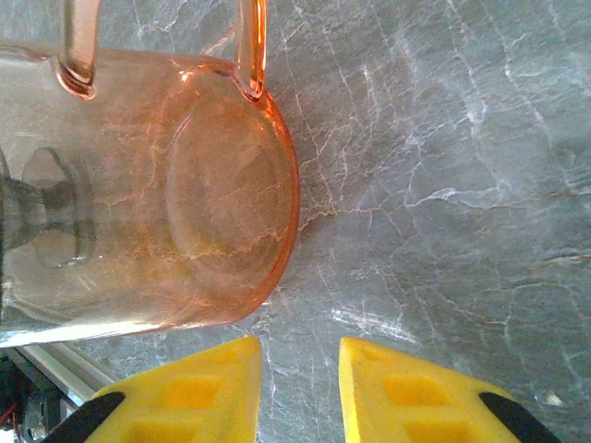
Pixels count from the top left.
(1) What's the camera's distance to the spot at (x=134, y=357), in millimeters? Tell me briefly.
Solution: The spot at (x=134, y=357) has a depth from the camera of 215 mm.
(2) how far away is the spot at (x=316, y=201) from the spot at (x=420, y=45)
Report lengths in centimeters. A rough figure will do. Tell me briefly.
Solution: The Euclidean distance from the spot at (x=420, y=45) to the spot at (x=316, y=201) measures 6 cm.
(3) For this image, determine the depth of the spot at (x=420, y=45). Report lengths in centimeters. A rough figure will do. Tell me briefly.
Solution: The spot at (x=420, y=45) has a depth from the camera of 10 cm.
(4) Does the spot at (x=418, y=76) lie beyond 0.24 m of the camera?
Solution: No.
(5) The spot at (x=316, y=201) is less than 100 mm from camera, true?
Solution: No.
